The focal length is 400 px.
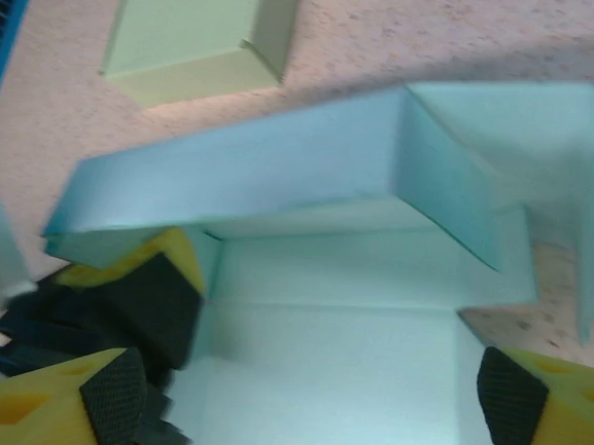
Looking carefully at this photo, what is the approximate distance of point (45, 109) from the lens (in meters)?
0.442

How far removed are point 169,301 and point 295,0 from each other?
220 mm

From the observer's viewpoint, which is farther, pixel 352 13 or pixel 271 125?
pixel 352 13

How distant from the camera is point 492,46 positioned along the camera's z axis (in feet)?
0.666

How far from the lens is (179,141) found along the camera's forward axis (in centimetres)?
14.6

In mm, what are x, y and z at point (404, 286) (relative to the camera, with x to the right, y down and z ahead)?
(53, 31, 198)

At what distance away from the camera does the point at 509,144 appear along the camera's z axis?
0.117m

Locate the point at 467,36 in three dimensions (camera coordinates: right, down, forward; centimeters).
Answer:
(9.1, -10.0, 21.1)

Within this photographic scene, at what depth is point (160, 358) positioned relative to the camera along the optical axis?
0.187m

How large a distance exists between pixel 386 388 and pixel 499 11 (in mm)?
200

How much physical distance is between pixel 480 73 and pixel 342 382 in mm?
173

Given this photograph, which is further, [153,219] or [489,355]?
[153,219]

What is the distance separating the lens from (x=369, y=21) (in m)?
0.247

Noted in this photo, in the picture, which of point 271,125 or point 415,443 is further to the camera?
point 415,443

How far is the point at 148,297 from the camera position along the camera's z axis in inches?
6.98

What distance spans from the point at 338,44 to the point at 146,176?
168 millimetres

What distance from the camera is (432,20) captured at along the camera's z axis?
0.224 meters

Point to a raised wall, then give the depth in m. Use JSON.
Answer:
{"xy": [242, 170], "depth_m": 0.121}
